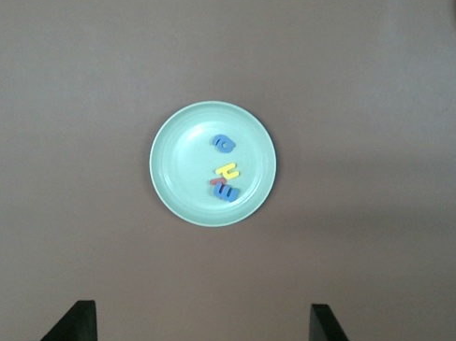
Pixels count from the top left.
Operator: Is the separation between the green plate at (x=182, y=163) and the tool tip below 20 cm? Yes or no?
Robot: No.
